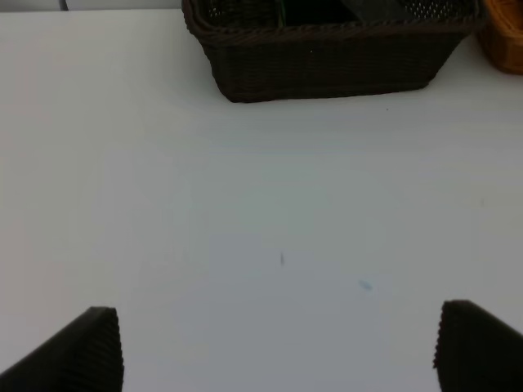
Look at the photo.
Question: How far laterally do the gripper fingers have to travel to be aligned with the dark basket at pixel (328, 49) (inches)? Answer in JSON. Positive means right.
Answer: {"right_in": 2.3}

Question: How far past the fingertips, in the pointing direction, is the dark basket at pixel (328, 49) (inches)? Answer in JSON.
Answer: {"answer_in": 15.4}

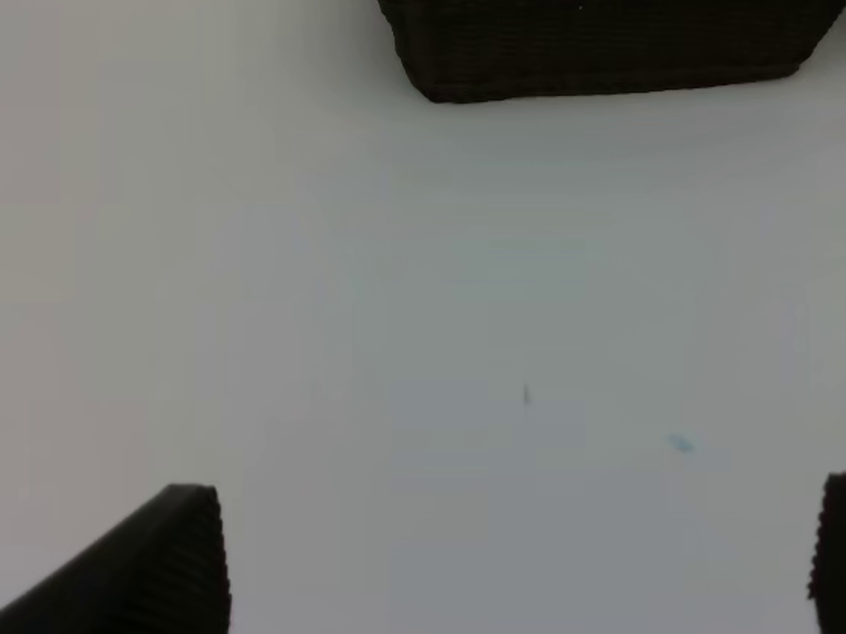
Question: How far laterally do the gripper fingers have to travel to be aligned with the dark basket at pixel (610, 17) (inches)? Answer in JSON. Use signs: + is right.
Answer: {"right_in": 2.3}

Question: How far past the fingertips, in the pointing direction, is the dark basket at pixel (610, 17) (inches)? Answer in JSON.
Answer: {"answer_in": 15.6}

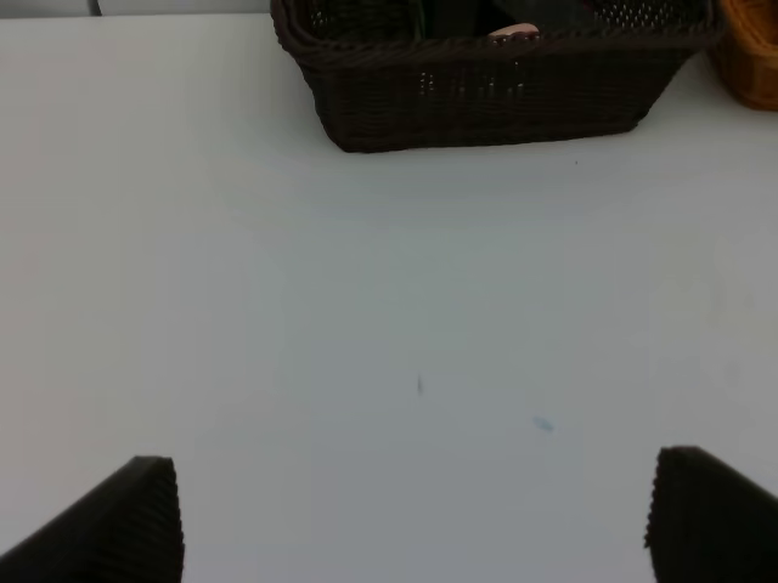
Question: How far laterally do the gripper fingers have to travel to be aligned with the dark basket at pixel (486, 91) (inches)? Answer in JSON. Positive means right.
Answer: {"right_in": 2.3}

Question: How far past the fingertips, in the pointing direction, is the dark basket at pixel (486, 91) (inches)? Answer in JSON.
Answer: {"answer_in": 15.8}

